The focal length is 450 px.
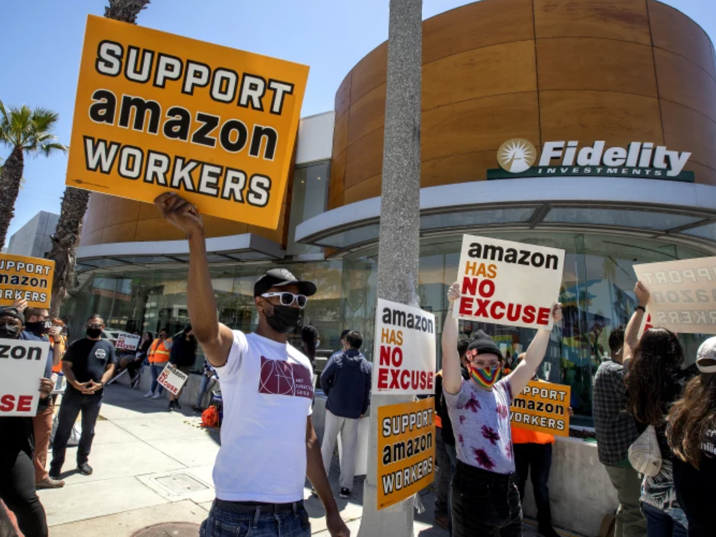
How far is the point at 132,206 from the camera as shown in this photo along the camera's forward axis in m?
19.3

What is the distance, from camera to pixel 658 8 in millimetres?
10863

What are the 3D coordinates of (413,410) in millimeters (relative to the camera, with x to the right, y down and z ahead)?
(424, 1097, 3481)

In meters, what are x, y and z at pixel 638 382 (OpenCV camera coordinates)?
(1.90, 0.77, 3.10)

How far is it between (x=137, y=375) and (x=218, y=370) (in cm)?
1432

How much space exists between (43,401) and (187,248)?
1171cm

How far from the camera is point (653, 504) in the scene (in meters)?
2.96

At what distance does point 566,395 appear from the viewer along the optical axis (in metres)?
5.38

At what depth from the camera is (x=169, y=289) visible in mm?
19758

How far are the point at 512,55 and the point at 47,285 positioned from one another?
10.9 meters

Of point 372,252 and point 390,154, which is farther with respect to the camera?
point 372,252

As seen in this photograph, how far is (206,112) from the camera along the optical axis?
2610mm

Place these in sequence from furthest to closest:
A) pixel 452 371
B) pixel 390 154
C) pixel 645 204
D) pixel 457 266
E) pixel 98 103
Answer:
pixel 457 266 > pixel 645 204 > pixel 390 154 > pixel 452 371 > pixel 98 103

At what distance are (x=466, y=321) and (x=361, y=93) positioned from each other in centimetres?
719

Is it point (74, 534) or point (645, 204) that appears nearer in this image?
point (74, 534)

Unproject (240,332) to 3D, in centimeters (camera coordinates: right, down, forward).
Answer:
(-57, 31, 214)

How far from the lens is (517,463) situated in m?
5.39

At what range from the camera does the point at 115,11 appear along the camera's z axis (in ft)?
29.0

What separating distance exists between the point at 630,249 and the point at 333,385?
8.48 meters

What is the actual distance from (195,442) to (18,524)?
15.9 feet

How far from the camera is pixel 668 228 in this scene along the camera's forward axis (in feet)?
32.5

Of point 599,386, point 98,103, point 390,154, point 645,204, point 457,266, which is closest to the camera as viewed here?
point 98,103

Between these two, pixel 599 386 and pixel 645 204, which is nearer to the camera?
pixel 599 386
